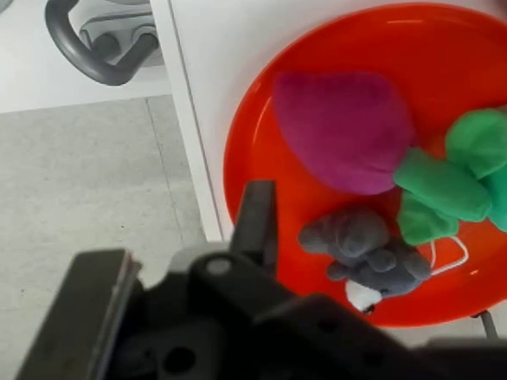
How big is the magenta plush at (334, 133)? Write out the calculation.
Real span ~ 6.2 cm
Endpoints: (281, 133), (414, 133)
Span in the image = 414 - 281 = 133 px
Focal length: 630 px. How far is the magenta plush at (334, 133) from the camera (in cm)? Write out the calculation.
Distance from the camera = focal length * real span / span in the image = 630 * 6.2 / 133 = 29.4 cm
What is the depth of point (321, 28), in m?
0.29
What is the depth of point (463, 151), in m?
0.28
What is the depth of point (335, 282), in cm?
35.1
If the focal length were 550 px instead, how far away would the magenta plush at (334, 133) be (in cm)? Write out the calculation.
Distance from the camera = focal length * real span / span in the image = 550 * 6.2 / 133 = 25.6 cm
